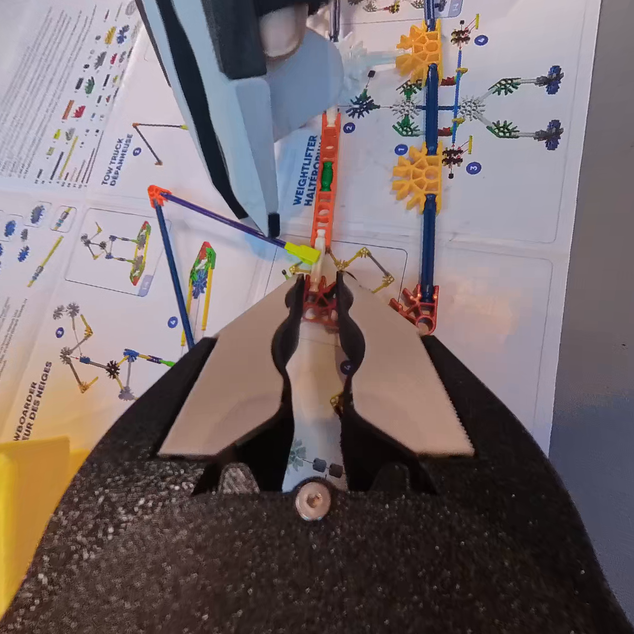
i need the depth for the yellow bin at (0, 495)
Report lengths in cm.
12.4 cm
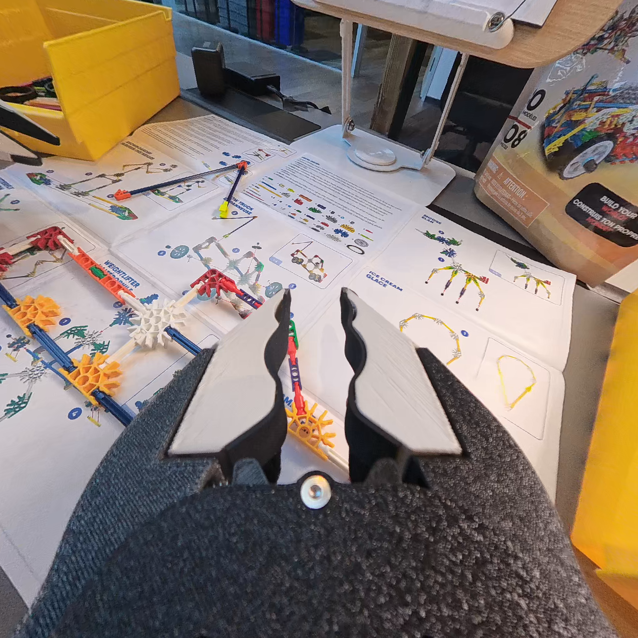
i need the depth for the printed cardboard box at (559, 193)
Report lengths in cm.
28.7 cm
